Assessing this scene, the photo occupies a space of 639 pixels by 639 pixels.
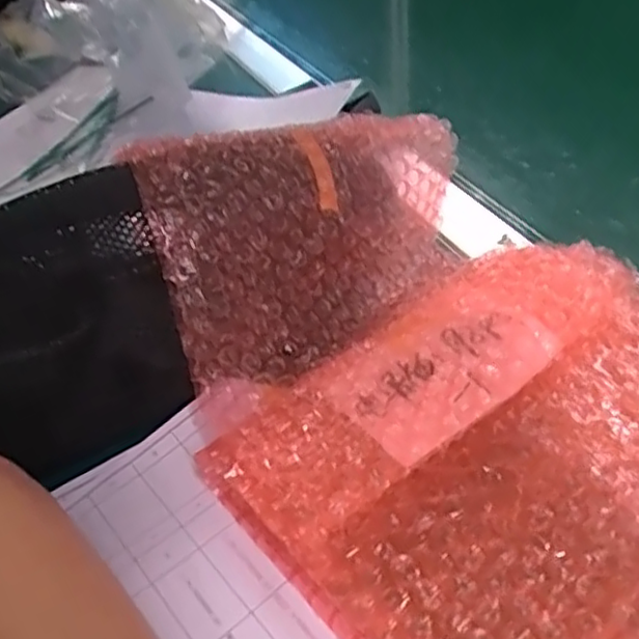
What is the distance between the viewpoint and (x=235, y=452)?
26.3 cm

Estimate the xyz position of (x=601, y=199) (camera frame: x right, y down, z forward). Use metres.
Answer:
(0.182, -0.078, 0.436)

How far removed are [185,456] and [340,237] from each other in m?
0.133

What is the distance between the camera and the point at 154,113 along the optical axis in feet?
2.081

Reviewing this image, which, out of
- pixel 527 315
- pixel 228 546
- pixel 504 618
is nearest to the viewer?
pixel 504 618

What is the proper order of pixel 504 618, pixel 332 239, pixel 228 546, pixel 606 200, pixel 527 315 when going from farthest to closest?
1. pixel 606 200
2. pixel 332 239
3. pixel 527 315
4. pixel 228 546
5. pixel 504 618

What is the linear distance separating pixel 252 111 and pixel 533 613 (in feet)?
1.657

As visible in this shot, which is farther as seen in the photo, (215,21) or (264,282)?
(215,21)

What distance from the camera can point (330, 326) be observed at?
336 mm

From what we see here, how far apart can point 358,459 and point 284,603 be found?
0.062 meters

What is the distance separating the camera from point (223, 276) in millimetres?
302

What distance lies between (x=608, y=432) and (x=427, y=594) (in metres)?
0.101

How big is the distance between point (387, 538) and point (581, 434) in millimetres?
90

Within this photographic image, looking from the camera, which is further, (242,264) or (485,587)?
(242,264)

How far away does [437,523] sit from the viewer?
0.805 feet

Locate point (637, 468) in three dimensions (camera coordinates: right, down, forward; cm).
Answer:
(11.9, 5.6, 25.3)

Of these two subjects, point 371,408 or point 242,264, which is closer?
point 371,408

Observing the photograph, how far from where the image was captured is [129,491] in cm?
29.5

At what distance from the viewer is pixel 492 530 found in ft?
0.795

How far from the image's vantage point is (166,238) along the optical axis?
30.0 cm

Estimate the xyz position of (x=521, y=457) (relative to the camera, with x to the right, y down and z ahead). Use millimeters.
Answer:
(79, 54, 263)

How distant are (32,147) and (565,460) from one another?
51.3 cm

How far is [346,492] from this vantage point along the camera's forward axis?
0.787 ft
